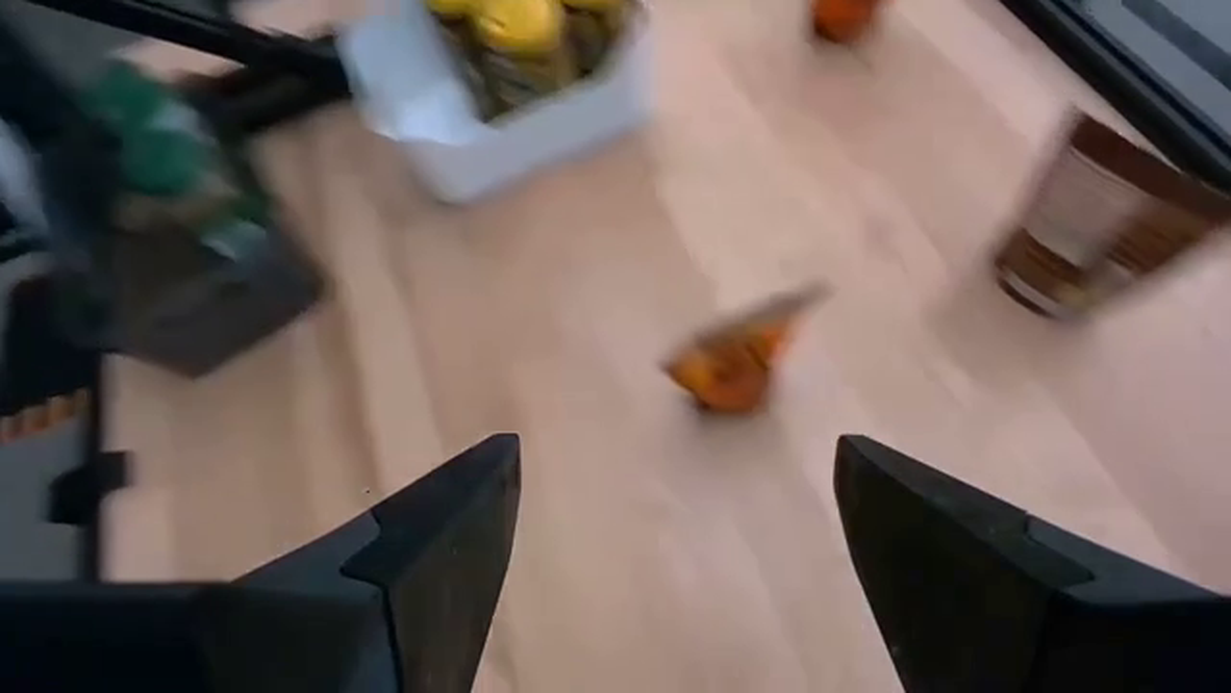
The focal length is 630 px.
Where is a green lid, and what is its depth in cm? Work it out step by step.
Location: (164, 160)
Endpoints: (165, 131), (165, 195)
Size in the image = 195 - 131 = 64 px
Real size ≈ 3.8 cm
Depth = focal length × real size / size in the image = 630 × 3.8 / 64 = 37.4 cm
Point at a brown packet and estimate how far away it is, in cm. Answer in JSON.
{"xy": [1122, 212], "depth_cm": 28.8}
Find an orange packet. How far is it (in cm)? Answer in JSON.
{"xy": [720, 366], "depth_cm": 32.0}
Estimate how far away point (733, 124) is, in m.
0.458
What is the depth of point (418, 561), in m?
0.065
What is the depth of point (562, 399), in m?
0.387
